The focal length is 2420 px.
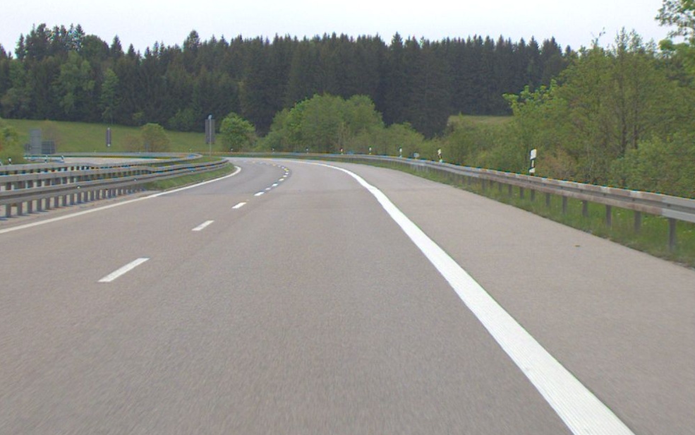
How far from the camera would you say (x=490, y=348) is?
718 inches

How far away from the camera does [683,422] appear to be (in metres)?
13.6

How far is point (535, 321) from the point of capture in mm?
20690

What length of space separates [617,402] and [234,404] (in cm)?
231

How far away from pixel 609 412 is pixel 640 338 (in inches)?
204

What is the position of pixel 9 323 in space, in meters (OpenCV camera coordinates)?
(-2.88, 0.90, 20.64)

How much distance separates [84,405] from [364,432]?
2.21m

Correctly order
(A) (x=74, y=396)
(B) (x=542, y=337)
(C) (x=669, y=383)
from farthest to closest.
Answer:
(B) (x=542, y=337)
(C) (x=669, y=383)
(A) (x=74, y=396)

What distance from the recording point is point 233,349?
1821 cm

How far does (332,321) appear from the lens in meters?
20.8

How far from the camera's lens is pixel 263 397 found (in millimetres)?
14738

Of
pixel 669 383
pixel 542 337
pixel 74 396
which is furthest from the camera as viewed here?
pixel 542 337

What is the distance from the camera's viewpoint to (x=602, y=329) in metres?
19.9

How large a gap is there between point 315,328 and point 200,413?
6.20 metres

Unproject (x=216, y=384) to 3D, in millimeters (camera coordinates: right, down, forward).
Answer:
(-832, 1058, 15460)

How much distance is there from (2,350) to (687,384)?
5330 mm

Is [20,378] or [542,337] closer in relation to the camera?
[20,378]

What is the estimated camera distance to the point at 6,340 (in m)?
18.8

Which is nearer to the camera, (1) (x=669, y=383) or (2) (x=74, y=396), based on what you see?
(2) (x=74, y=396)

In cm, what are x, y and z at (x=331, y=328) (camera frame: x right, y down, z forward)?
(-13, 91, 2001)

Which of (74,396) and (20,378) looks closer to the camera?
(74,396)

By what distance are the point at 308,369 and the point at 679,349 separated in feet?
10.6

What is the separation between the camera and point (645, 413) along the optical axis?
13.9 meters
